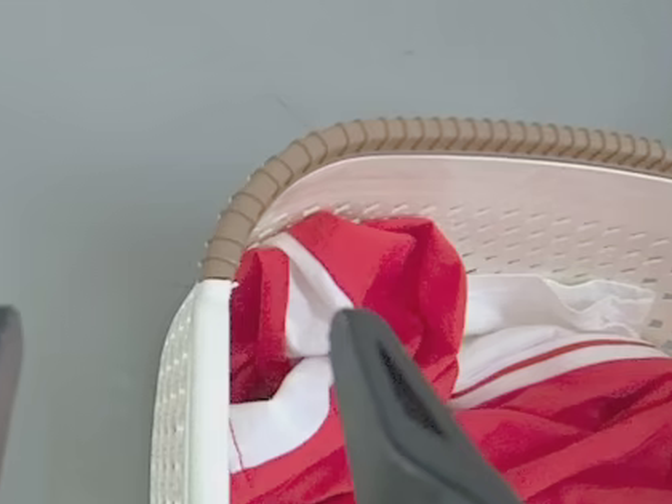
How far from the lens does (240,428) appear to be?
0.25 metres

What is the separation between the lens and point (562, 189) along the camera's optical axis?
0.33 meters

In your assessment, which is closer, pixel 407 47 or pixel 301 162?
pixel 301 162

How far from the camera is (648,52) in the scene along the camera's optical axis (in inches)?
21.33

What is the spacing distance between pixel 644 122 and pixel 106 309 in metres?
0.35

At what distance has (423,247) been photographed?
0.31 meters

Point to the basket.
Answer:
(565, 140)

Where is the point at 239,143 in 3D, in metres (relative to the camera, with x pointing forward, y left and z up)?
(0.394, 0.049, 0.055)

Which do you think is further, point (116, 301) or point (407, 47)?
point (407, 47)

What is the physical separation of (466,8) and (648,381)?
0.24m

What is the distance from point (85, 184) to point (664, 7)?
0.40 meters

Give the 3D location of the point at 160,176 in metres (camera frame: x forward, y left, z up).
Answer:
(0.370, 0.083, 0.037)

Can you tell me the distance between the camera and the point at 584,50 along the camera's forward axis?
516 millimetres

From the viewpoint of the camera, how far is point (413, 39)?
460 millimetres

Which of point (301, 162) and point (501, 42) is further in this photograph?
point (501, 42)

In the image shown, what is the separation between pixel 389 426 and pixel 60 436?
0.877 feet

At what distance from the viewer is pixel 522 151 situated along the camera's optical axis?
29.6 cm

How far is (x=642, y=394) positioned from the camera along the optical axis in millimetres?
355
